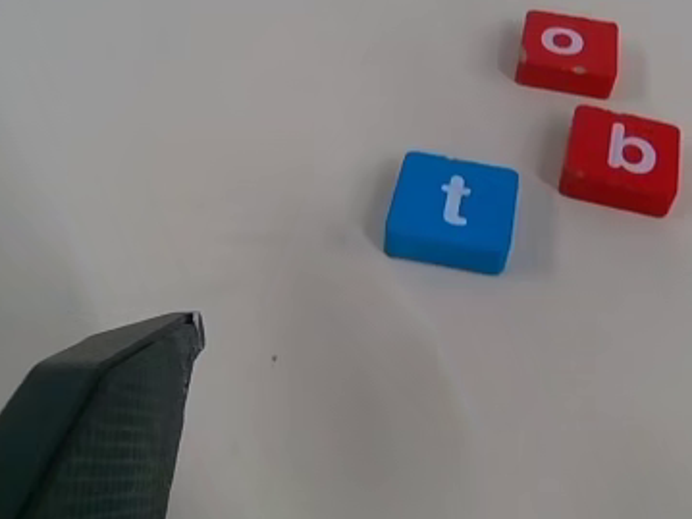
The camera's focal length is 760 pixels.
[request] Which is farther from the spot the photo was taken from, the surface at (563, 342) or the surface at (212, 201)?
[reply] surface at (212, 201)
[request] How far do you reckon the surface at (95, 373) is from the surface at (569, 141), in centimeters?
[reply] 16.5
[request] How much more distant than the surface at (95, 373) is the surface at (453, 354), in centimeters?
[reply] 10.0
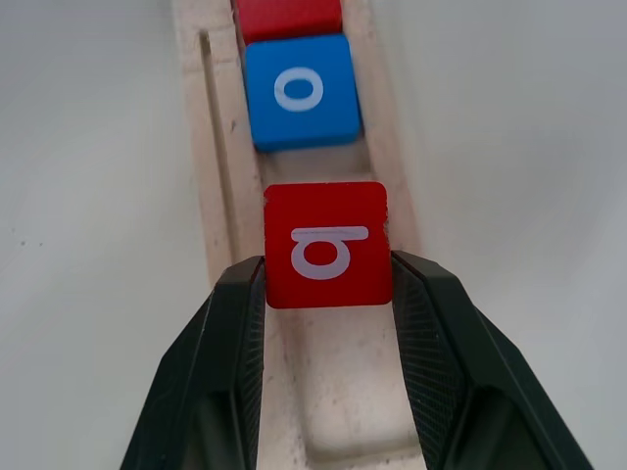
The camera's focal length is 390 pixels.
[request] How far do you reckon the surface at (327, 18) is from the surface at (293, 230), in centimeters?
[reply] 6.9
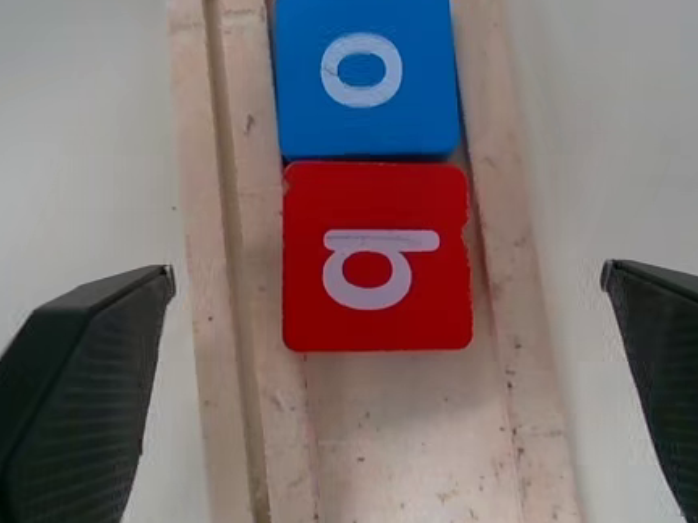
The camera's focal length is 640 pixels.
[request] How far do you reckon the surface at (498, 489) is from the surface at (296, 476), in centimeters?
[reply] 3.5
